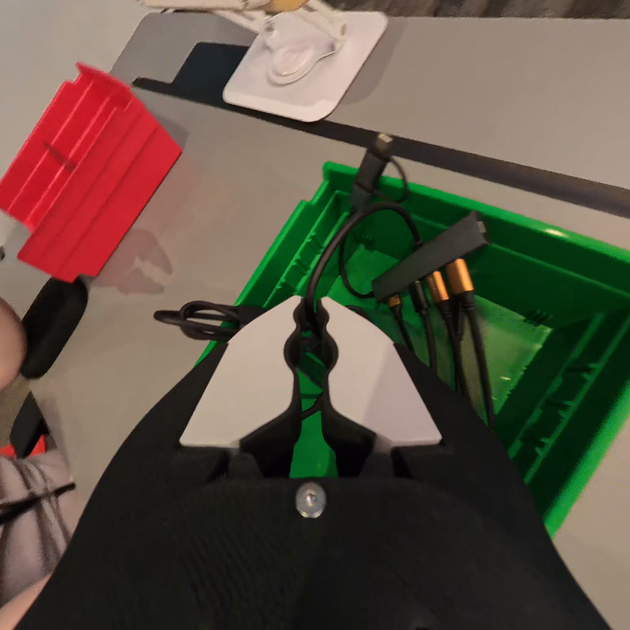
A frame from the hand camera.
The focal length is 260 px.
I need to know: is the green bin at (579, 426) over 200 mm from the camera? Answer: Nope
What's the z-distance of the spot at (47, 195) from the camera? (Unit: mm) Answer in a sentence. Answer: The spot at (47, 195) lies at roughly 488 mm from the camera.
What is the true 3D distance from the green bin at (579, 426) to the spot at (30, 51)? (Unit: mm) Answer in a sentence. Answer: From the green bin at (579, 426) to the spot at (30, 51) it is 3243 mm.
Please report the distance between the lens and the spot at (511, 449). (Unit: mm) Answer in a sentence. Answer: The distance from the camera to the spot at (511, 449) is 162 mm.
